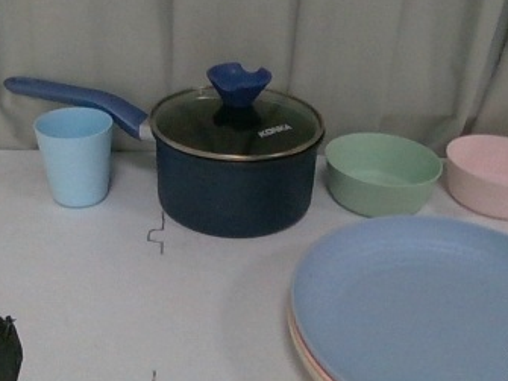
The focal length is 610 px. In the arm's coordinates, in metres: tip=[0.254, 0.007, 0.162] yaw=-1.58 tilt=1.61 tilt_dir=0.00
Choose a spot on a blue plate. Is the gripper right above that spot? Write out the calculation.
Blue plate: pixel (413, 304)
Spot straight below the gripper: below the picture
Offset right in the picture ~ 0.170 m
Offset up in the picture ~ 0.307 m
Picture right, in the arm's axes = (cos(yaw), sin(yaw)) = (cos(-1.58), sin(-1.58)) = (-0.009, -1.000)
Picture up, in the arm's axes = (-sin(yaw), cos(yaw)) = (1.000, -0.009)
Move = offset right * picture right + offset up * picture up = 0.170 * (-0.009, -1.000) + 0.307 * (1.000, -0.009) = (0.305, -0.173) m
Target = tip + move = (0.254, 0.007) + (0.305, -0.173) = (0.559, -0.166) m
Length of the move = sqrt(0.305**2 + (-0.173)**2) = 0.351 m
Lined up (within 0.02 m)? 0.351 >= 0.02, so no
